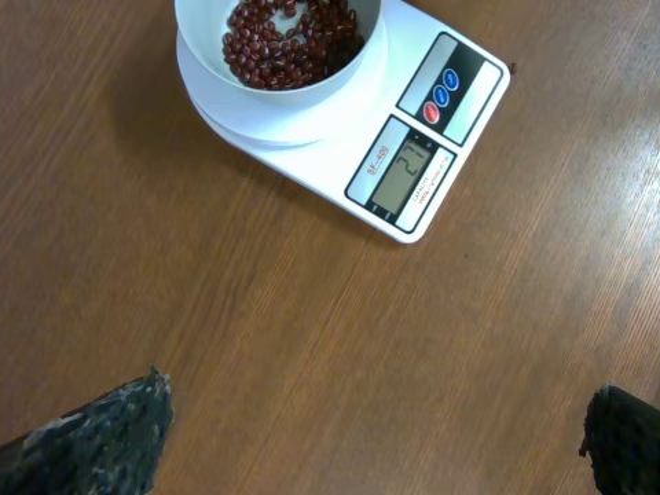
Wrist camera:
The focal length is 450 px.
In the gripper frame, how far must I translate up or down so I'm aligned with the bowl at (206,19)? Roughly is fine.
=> up: 8 cm
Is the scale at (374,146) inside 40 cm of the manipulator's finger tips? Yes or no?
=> yes
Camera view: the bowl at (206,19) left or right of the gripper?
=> left
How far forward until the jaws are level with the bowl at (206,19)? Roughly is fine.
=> 24 cm
